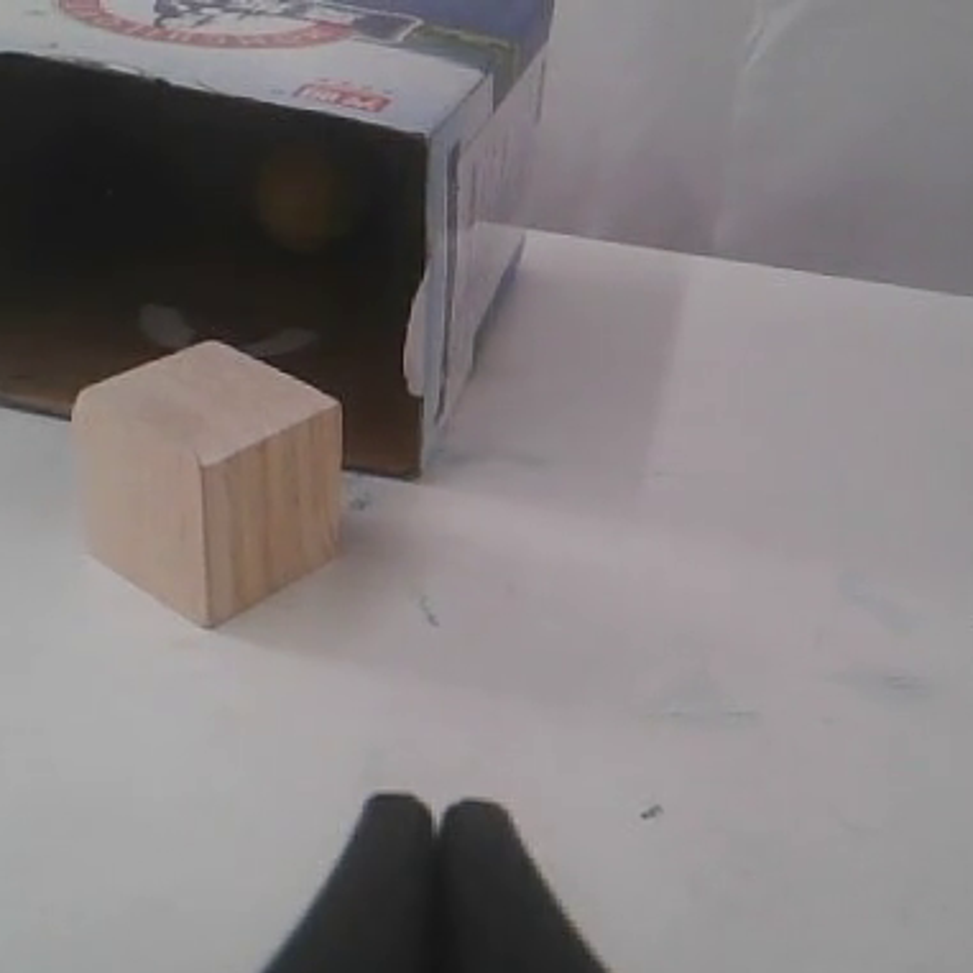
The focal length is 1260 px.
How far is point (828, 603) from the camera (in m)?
0.43
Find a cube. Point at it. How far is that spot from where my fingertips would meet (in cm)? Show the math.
Where the fingertips would meet: pixel (430, 895), depth ≈ 12.0 cm
Cube: pixel (203, 473), depth ≈ 36.5 cm
Forward = object depth - fingertip depth = 36.5 - 12.0 = 24.5 cm
Right of the fingertips ≈ -6.7 cm
Down from the fingertips ≈ -5.7 cm
Straight-line distance = √(forward² + right² + down²) = √(24.5² + (-6.7)² + (-5.7)²) = 26.0 cm
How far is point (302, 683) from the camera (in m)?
0.38
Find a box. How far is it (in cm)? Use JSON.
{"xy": [481, 220], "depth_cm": 50.6}
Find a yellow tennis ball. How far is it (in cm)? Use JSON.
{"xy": [300, 195], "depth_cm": 62.6}
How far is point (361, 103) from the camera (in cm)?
42.4
